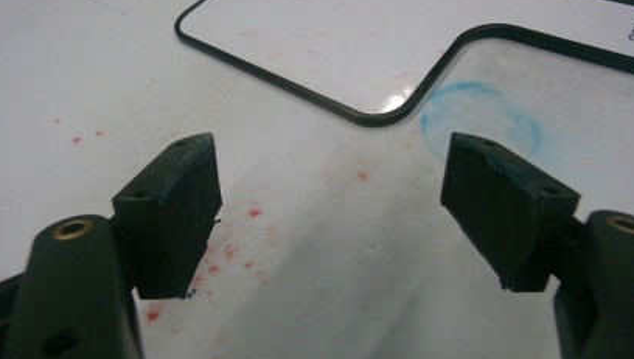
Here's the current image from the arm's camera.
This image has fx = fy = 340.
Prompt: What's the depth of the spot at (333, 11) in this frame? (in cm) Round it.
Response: 19 centimeters

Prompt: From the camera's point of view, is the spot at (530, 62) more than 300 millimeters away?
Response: no

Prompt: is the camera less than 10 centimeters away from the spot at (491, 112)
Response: no

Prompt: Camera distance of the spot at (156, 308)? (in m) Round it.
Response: 0.12 meters

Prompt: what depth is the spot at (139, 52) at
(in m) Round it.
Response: 0.20 meters

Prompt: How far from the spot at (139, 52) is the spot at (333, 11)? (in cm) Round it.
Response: 12 centimeters

